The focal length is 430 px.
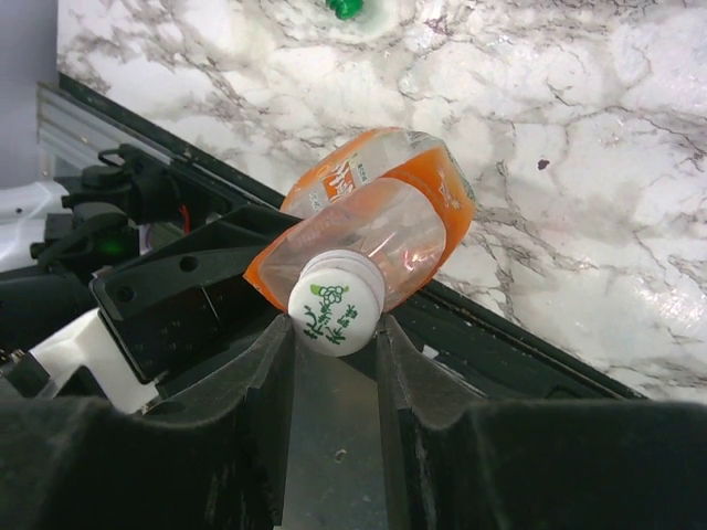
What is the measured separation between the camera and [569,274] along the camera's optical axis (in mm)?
374

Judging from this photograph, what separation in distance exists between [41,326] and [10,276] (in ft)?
0.217

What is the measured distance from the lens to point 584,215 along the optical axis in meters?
0.357

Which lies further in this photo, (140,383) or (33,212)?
(33,212)

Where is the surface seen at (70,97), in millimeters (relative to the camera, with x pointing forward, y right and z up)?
(625, -419, 249)

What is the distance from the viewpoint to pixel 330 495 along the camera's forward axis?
592 mm

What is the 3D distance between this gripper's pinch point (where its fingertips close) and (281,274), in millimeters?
46

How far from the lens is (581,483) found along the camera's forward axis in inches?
1.18

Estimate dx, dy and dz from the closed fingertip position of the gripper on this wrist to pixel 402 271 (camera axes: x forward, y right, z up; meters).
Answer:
(0.028, 0.024, 0.018)

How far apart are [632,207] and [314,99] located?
0.307 meters

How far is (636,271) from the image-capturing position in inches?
13.76

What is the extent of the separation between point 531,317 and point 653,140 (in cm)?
17.3

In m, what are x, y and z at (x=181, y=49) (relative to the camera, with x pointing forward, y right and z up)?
(0.501, -0.205, 0.256)

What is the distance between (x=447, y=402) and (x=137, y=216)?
52.7 cm

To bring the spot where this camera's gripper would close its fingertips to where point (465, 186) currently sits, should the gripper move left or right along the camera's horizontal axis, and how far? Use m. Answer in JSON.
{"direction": "right", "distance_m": 0.056}

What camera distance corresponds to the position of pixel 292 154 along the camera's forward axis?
0.471m

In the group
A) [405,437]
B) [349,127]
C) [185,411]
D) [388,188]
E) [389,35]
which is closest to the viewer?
[405,437]

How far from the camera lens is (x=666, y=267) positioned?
340 mm

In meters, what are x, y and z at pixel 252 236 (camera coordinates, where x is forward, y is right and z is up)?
(0.242, -0.058, 0.017)

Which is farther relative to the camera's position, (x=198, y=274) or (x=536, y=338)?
(x=536, y=338)

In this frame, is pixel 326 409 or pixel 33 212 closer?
pixel 33 212

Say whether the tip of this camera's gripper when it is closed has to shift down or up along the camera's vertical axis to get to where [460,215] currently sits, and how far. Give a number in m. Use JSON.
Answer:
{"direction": "up", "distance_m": 0.042}

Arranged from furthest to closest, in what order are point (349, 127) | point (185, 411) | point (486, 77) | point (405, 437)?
point (349, 127), point (486, 77), point (185, 411), point (405, 437)

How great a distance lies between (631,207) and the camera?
339 millimetres

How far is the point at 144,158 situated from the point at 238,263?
1.389 feet

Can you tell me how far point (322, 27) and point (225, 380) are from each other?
16.35 inches

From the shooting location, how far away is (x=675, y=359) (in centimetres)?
35.4
